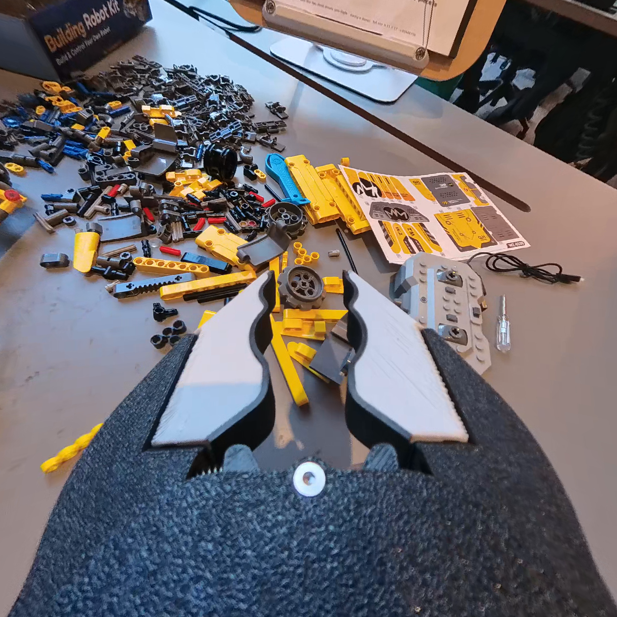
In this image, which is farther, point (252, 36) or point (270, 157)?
point (252, 36)

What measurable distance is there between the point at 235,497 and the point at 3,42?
1.626 feet

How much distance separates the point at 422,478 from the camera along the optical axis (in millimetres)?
53

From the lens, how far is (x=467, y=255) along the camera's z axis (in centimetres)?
27.7

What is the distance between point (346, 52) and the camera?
1.162ft

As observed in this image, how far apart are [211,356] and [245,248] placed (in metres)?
0.157

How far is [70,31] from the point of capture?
306 mm

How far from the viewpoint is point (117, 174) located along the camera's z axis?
25.1 centimetres

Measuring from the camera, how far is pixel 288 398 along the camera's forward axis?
0.609 ft

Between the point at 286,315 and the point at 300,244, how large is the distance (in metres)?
0.071

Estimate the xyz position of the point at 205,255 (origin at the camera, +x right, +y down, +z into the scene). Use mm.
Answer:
(-87, -44, 231)

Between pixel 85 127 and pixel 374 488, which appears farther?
pixel 85 127

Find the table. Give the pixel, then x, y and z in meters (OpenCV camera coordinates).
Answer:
(517, 158), at (0.301, -0.217, 0.390)

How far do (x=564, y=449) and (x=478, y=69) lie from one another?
224.7 centimetres

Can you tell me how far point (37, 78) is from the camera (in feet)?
1.035

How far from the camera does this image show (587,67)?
1057 millimetres

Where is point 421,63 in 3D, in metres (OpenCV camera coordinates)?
(0.142, -0.310, 0.340)

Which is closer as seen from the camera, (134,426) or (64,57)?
(134,426)

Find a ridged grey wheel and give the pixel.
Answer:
(301, 287)
